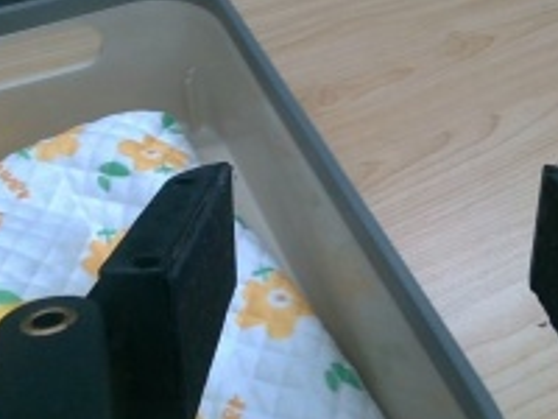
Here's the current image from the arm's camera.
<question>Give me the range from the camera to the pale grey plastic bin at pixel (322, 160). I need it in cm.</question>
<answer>20 centimeters.</answer>
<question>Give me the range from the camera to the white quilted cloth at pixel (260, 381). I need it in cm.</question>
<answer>22 centimeters.</answer>
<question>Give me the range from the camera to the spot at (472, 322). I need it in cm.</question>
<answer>26 centimeters.</answer>
